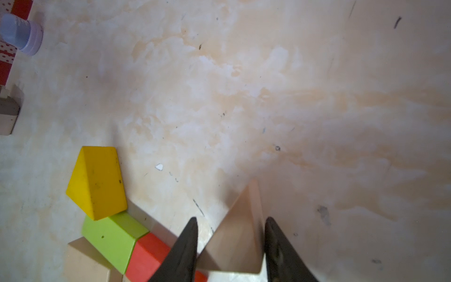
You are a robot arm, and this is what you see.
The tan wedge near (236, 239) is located 13 mm from the end effector's fingertips.
